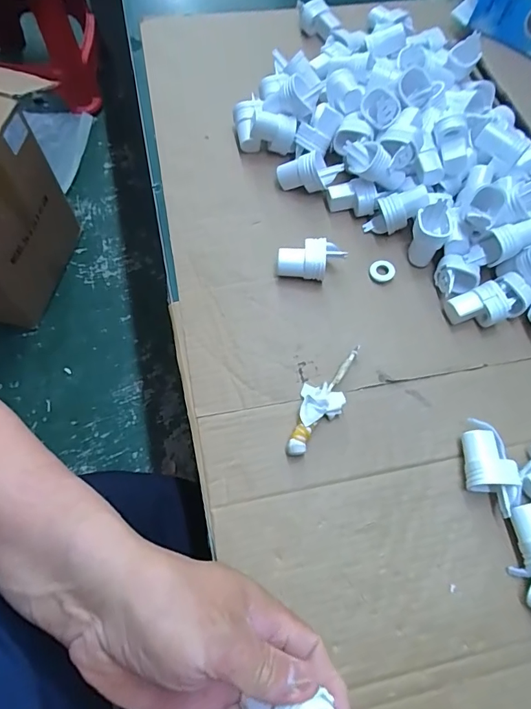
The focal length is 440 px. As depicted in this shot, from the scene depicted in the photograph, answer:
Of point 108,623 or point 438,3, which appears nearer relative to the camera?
point 108,623

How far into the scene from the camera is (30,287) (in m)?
1.076

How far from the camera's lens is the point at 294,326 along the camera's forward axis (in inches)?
15.36

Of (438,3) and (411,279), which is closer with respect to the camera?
(411,279)

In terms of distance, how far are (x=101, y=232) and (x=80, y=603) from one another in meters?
1.226

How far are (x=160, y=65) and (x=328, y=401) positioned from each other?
0.432 m

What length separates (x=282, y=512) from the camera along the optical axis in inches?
13.02

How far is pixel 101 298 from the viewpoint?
1.189 m

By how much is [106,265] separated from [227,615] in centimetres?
117.4

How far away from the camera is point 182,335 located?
38.5 cm

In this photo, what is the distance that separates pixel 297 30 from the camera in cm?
55.0

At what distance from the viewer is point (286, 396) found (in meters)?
0.364

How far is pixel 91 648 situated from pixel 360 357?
0.272 meters

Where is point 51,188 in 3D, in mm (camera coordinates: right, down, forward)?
(-527, -408, 1077)

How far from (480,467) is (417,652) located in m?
0.136

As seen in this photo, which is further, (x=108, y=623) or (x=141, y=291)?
(x=141, y=291)

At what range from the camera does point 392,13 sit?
1.721ft

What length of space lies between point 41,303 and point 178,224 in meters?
0.866

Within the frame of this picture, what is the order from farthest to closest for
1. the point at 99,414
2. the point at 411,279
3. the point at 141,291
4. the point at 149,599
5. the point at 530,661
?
the point at 141,291, the point at 99,414, the point at 411,279, the point at 530,661, the point at 149,599

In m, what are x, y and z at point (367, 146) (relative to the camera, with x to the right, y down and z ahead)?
(0.095, -0.193, 0.405)

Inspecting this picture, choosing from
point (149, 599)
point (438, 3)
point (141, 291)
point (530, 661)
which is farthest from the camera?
point (141, 291)

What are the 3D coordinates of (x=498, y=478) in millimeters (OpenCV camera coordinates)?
(172, 91, 320)

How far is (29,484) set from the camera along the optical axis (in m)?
0.265
